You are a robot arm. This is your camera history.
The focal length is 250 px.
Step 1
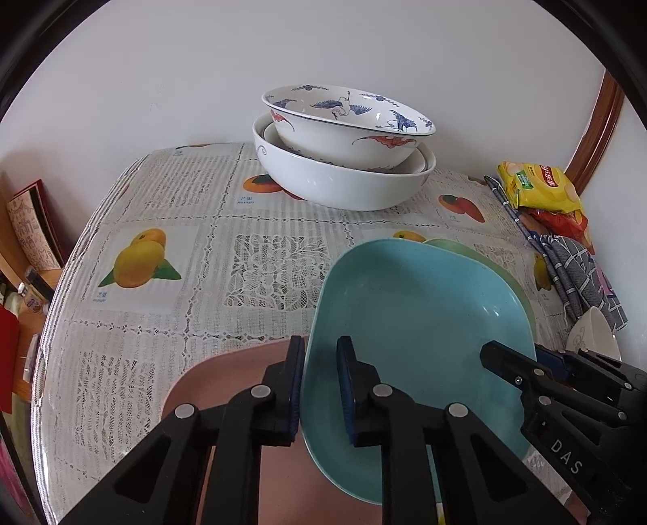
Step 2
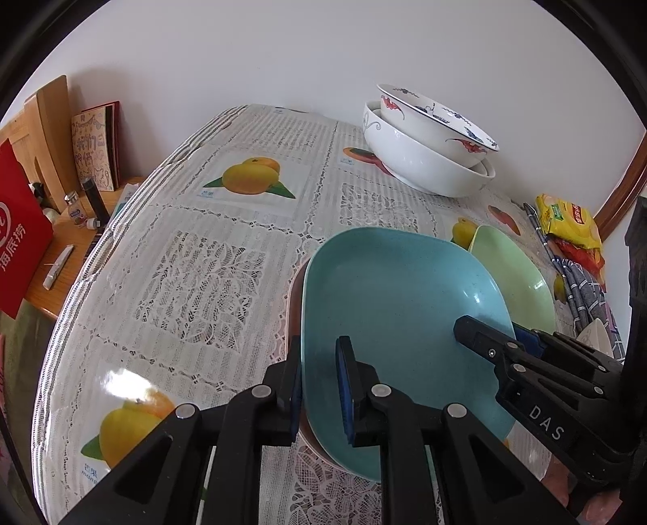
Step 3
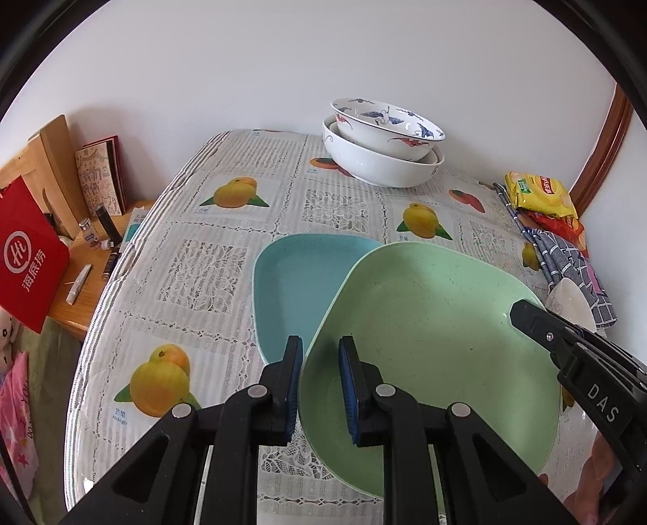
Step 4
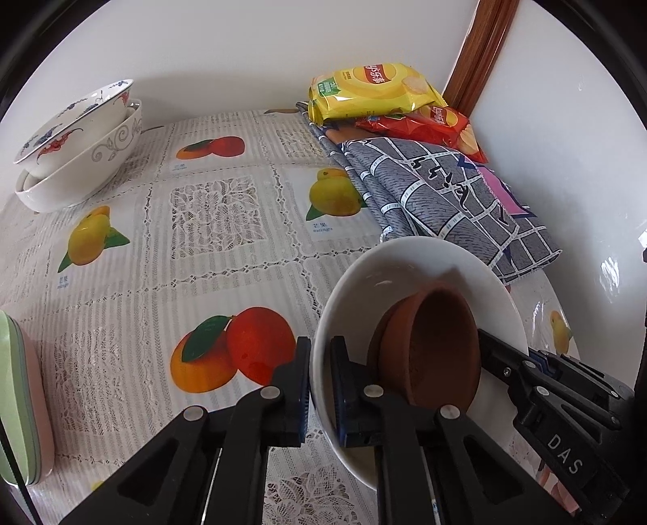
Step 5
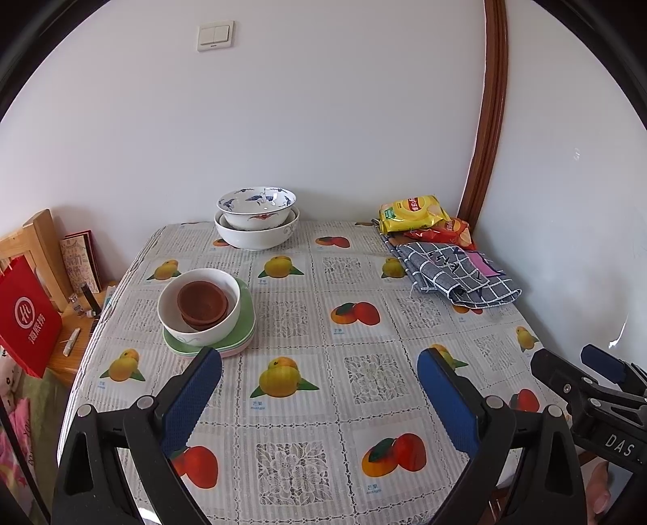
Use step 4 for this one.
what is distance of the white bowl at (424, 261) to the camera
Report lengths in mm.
122 millimetres
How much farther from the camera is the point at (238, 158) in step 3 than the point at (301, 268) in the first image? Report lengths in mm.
151 millimetres
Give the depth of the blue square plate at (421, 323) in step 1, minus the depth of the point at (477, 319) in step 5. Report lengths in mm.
-277 millimetres
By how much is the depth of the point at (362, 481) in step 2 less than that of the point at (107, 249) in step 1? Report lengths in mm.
70 millimetres
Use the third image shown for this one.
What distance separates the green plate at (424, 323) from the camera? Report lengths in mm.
143 millimetres
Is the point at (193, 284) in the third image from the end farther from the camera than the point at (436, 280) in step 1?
yep
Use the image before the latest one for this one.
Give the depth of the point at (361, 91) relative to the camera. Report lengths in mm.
246 millimetres
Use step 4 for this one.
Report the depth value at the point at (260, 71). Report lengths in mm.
274 millimetres
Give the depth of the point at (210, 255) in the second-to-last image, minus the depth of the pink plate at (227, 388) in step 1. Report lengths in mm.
50 millimetres
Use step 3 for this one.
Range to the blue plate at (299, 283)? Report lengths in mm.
217 millimetres
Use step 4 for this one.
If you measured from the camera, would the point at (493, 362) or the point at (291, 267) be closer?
the point at (493, 362)
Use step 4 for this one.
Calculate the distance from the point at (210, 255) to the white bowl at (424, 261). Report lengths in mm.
147 millimetres
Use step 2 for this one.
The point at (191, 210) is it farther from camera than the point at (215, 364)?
yep
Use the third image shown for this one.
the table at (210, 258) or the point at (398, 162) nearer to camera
the table at (210, 258)
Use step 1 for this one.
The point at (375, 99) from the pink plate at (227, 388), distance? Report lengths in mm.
347 millimetres
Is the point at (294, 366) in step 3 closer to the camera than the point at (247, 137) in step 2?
yep
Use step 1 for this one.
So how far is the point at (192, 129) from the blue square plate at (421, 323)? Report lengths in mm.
382 millimetres
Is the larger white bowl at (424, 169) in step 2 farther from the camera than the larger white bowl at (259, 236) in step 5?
nope
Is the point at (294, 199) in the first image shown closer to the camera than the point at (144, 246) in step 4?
nope
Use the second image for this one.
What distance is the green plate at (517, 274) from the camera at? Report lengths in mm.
238 millimetres
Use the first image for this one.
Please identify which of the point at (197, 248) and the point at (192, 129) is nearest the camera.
the point at (197, 248)
